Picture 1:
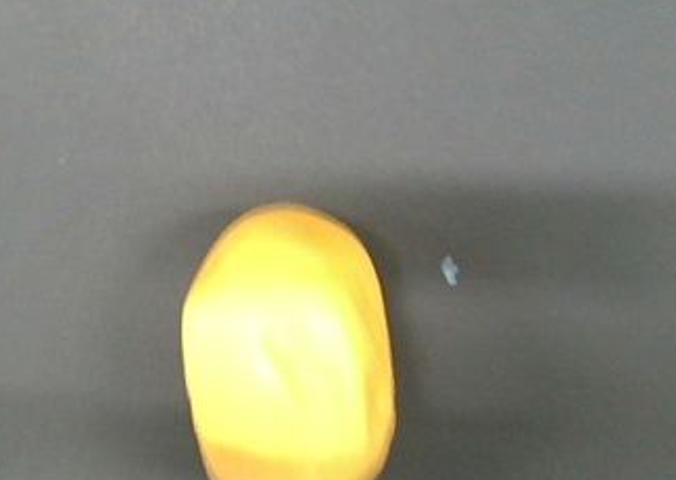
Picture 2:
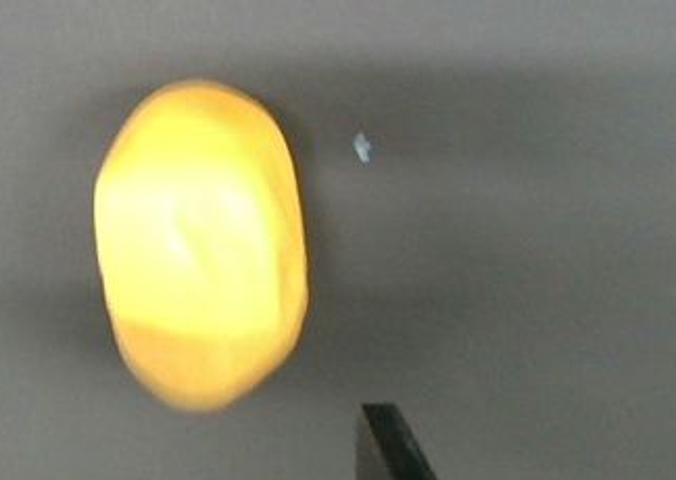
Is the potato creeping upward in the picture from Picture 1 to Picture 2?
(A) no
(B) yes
B
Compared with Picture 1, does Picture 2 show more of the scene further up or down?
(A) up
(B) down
B
